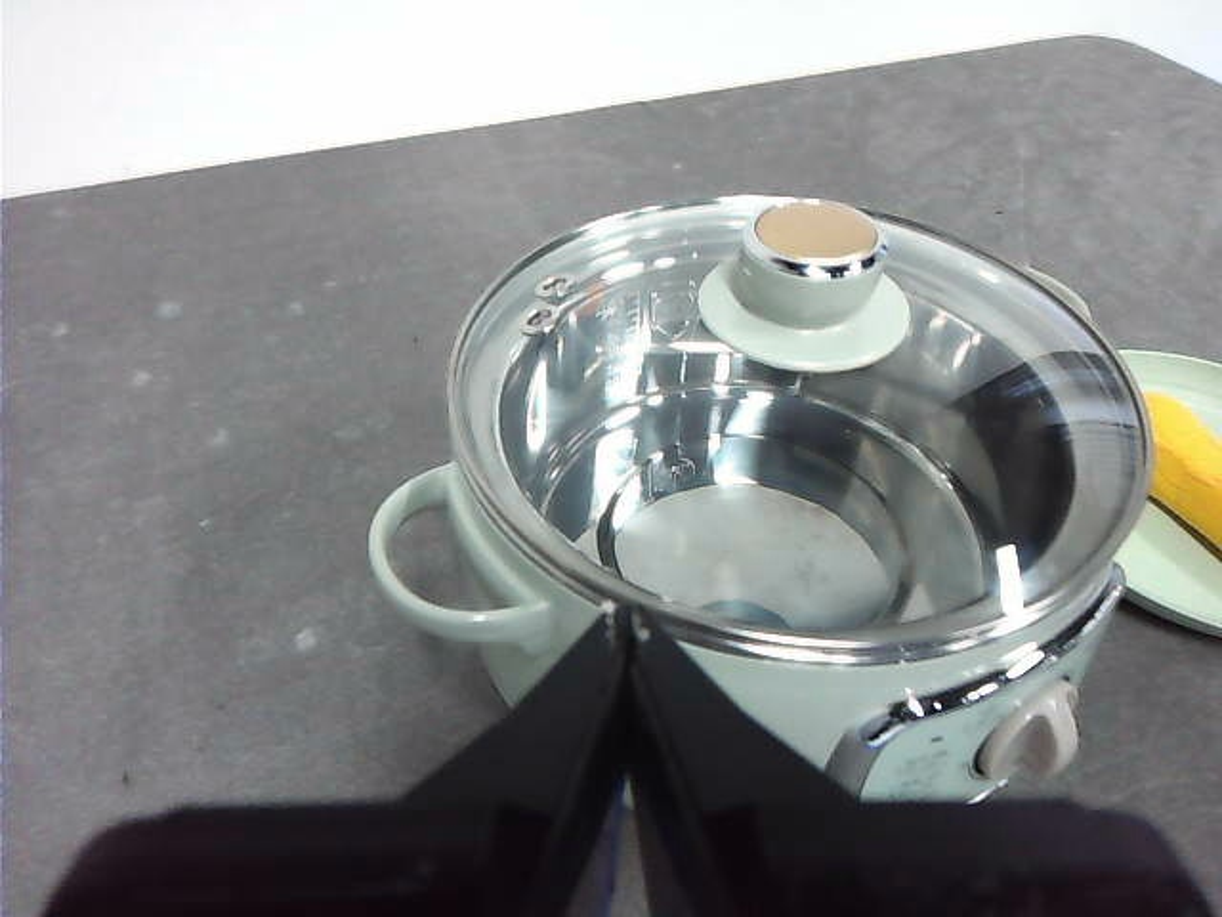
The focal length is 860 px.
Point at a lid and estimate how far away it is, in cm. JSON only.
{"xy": [791, 425], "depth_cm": 42.1}
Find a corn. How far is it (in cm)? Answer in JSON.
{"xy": [1186, 486], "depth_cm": 42.5}
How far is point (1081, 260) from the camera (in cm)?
63.0
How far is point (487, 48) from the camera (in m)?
0.745
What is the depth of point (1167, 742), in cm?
36.0
